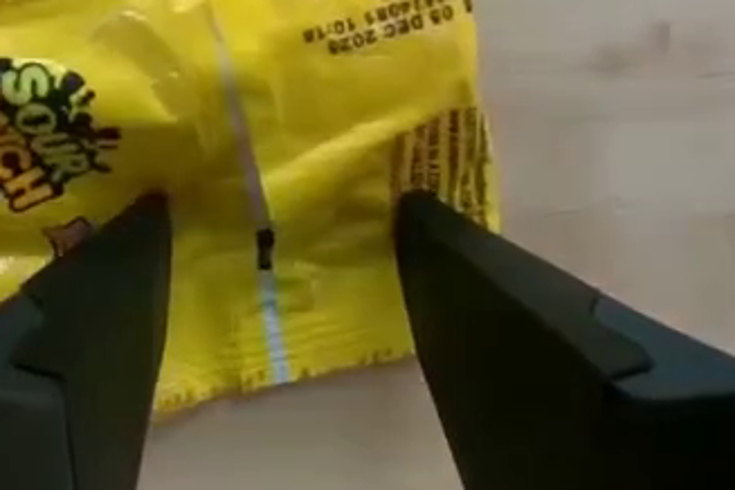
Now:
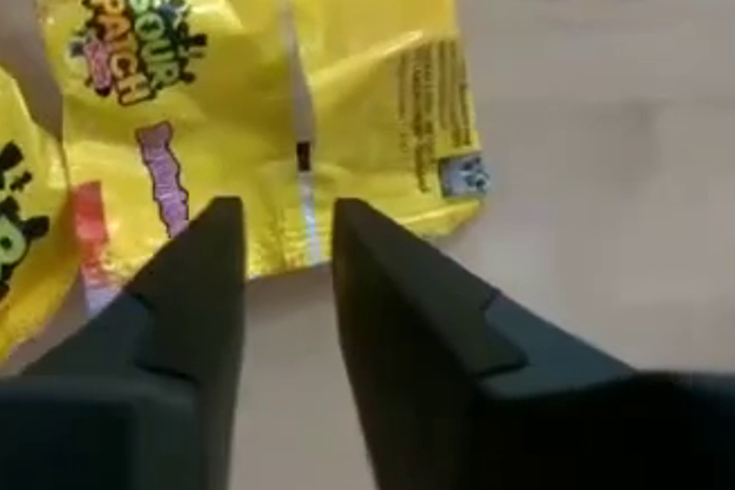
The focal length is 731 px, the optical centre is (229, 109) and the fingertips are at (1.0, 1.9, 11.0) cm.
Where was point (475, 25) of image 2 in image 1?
[507, 119]
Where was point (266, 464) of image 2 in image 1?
out of view
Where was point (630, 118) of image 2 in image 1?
[728, 233]
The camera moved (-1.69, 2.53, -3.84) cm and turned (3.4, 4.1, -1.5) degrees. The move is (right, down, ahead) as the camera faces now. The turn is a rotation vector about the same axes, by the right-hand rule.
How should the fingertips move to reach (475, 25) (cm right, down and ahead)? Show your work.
Same point in image 1: (507, 119)
Lens distortion: small
With the camera's turn undone = (507, 119) rotated by (-3.4, -4.1, 1.5) degrees = (448, 168)
Parallax in y = 168 - 25 = 143 px
Pixels from centre = 168 - 109 = 59 px
Depth = (focal length * move down - pixels from centre * move ahead) / parallax = (731 * 2.53 - 59 * (-3.84)) / 143 = (1849.43 - (-226.56)) / 143 = 2075.99 / 143 = 14.5 cm
Right of the camera = (x - centre x) * depth / focal length = (475 - 229) * 14.5 / 731 = 4.9 cm
Down from the camera = (y - centre y) * depth / focal length = (25 - 109) * 14.5 / 731 = -1.7 cm
From the fingertips = (right, down, depth) - fingertips = (4.9, -1.7, 14.5) - (1.0, 1.9, 11.0) = (3.9, -3.6, 3.5) cm
If I closed now, would that point be between the fingertips? no
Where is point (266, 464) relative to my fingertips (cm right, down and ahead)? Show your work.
Same point in image 1: out of view, so can't triangulate
Estimated depth: about 14.3 cm
Right of the camera = (x - centre x) * depth / focal length = (266 - 229) * 14.3 / 731 = 0.7 cm
Down from the camera = (y - centre y) * depth / focal length = (464 - 109) * 14.3 / 731 = 6.9 cm
From the fingertips = (right, down, depth) - fingertips = (0.7, 6.9, 14.3) - (1.0, 1.9, 11.0) = (-0.3, 5.0, 3.3) cm
If I closed now, would that point be between the fingertips? no
